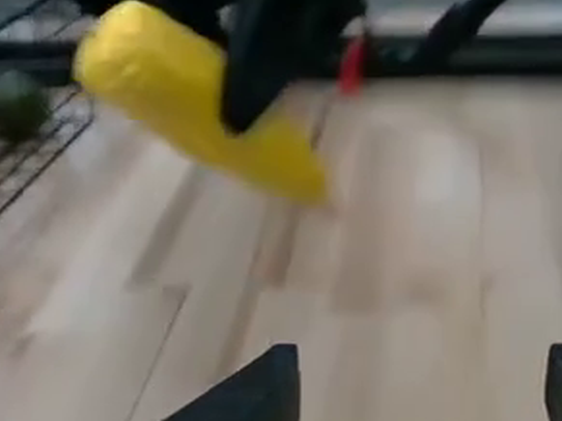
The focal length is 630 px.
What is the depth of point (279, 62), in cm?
24.8
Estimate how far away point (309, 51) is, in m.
0.260
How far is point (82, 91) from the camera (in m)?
0.597
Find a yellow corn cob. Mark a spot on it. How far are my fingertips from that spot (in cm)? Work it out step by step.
Where the fingertips would meet: at (426, 370), depth ≈ 11.0 cm
Yellow corn cob: at (151, 68), depth ≈ 21.2 cm
Forward = object depth - fingertip depth = 21.2 - 11.0 = 10.2 cm
Right of the fingertips ≈ -8.4 cm
Down from the fingertips ≈ -8.5 cm
Straight-line distance = √(forward² + right² + down²) = √(10.2² + (-8.4)² + (-8.5)²) = 15.7 cm
